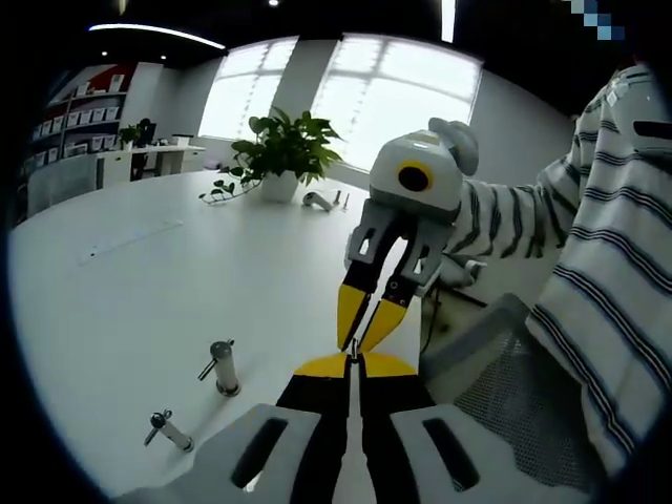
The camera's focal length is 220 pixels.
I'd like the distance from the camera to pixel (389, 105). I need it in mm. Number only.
2016
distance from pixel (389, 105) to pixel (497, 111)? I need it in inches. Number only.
47.8
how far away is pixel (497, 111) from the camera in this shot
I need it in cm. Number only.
159.2
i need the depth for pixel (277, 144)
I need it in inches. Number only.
25.9
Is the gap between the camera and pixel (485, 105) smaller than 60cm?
No
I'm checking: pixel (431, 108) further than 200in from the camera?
No
